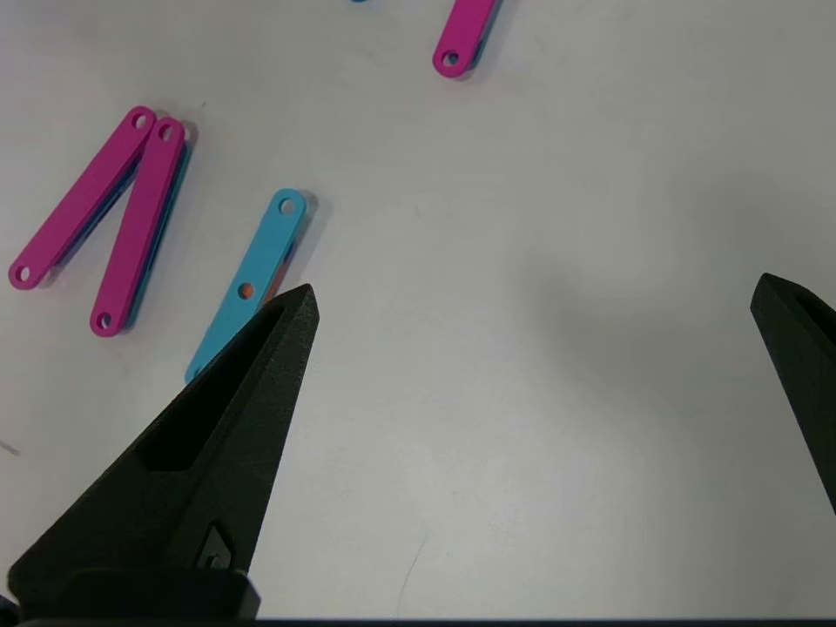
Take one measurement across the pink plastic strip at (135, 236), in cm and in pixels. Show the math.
True size ~ 12.8 cm
Endpoints: (103, 336), (173, 120)
Apparent size = sqrt((173 - 103)**2 + (336 - 120)**2) = 227 px
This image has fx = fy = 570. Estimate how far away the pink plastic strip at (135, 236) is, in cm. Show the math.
Depth = focal length * true size / apparent size = 570 * 12.8 / 227 = 32.1 cm
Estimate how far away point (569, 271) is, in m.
0.284
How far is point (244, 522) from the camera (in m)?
0.087
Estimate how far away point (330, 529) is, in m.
0.288
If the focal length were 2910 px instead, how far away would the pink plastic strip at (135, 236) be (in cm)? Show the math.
Depth = focal length * true size / apparent size = 2910 * 12.8 / 227 = 164.1 cm
